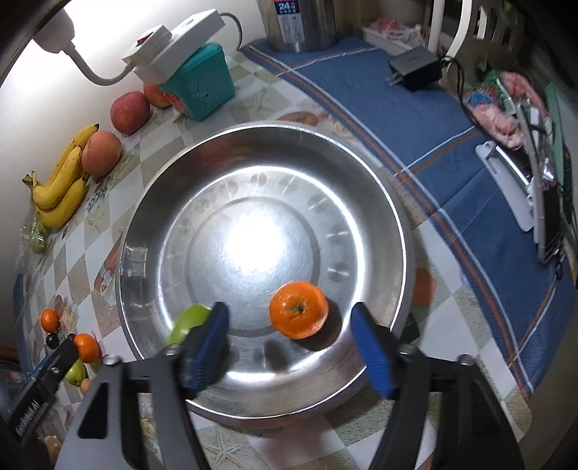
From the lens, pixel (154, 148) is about 23.7 cm away.
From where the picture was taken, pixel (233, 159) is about 18.8 cm away.
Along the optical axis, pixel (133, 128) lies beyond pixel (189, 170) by 6.7 cm.
